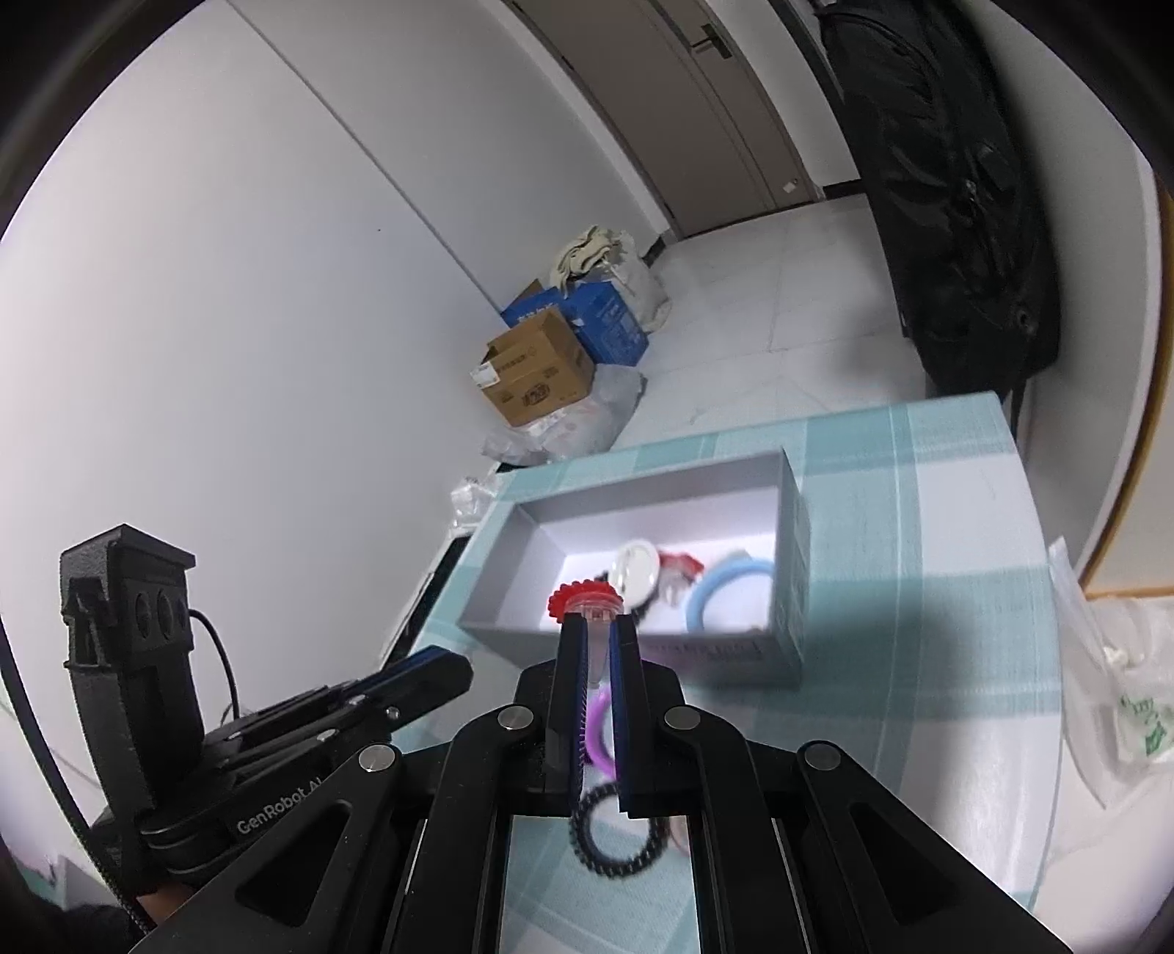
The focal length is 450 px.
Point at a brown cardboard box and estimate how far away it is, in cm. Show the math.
Pixel: (536, 369)
Edge pixels: (489, 399), (578, 342)
Size in pixels = √((578 − 489)² + (399 − 342)²) = 106 px
Actual size ≈ 28.9 cm
Depth = focal length × actual size ÷ size in pixels = 450 × 28.9 ÷ 106 = 122.7 cm
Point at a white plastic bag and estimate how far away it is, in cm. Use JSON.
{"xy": [588, 425], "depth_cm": 113.4}
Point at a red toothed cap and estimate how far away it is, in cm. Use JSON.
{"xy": [601, 591], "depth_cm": 13.9}
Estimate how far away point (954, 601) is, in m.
0.159
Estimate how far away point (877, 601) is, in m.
0.185
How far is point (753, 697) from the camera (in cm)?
19.2
